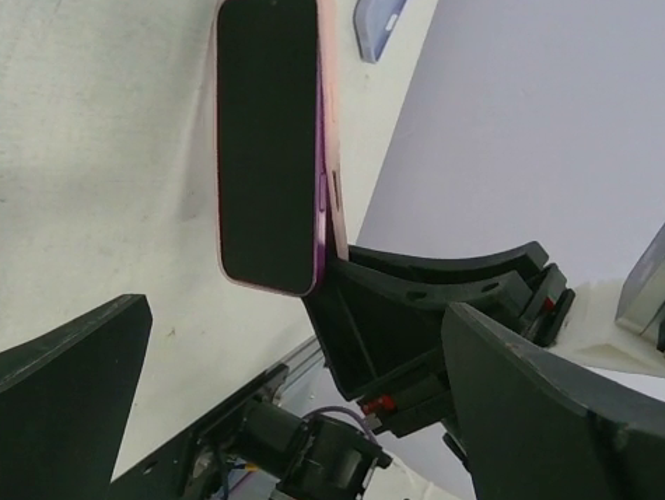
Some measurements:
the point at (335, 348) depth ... 10 inches
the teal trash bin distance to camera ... Can't see any teal trash bin
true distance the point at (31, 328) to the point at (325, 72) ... 7 inches
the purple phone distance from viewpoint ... 11 inches
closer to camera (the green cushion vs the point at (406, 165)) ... Green cushion not visible
